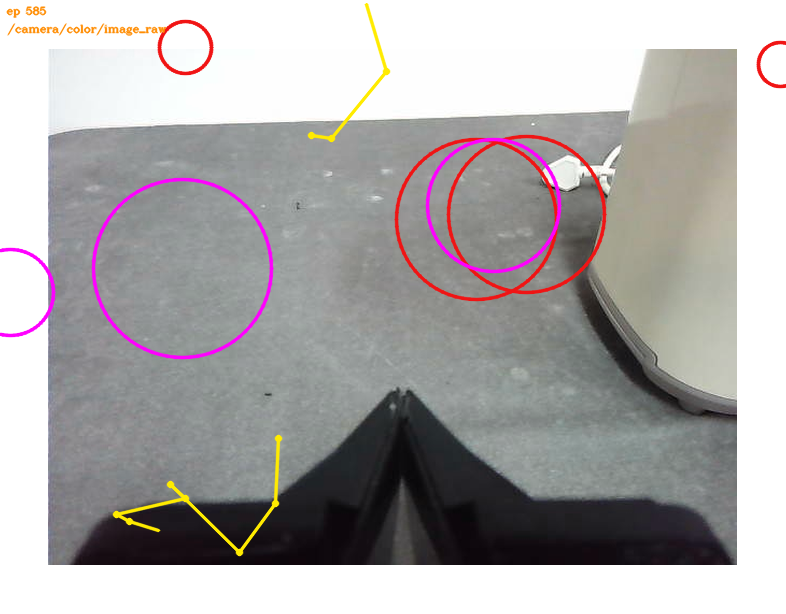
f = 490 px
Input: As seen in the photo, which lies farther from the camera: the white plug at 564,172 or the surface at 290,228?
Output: white plug at 564,172
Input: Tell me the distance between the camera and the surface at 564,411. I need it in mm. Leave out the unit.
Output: 262
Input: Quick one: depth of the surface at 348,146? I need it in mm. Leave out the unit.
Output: 600
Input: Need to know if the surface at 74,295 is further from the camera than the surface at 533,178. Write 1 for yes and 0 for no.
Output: 0
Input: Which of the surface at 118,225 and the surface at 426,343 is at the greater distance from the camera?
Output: surface at 118,225
